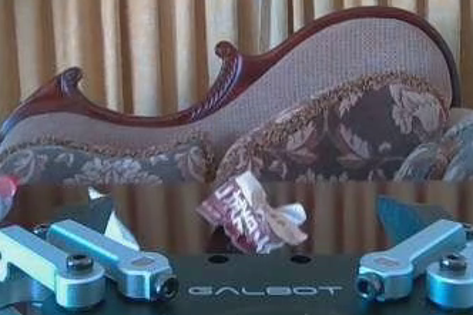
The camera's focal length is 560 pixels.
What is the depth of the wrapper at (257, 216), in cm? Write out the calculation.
Physical size ≈ 9.6 cm
Opposite edges: (222, 184), (290, 245)
Apparent size = √((290 − 222)² + (245 − 184)²) = 91 px
Distance = focal length × physical size ÷ apparent size = 560 × 9.6 ÷ 91 = 59.1 cm
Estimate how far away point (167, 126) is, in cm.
199.6
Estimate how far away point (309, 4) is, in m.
2.527
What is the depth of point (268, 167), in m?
1.697
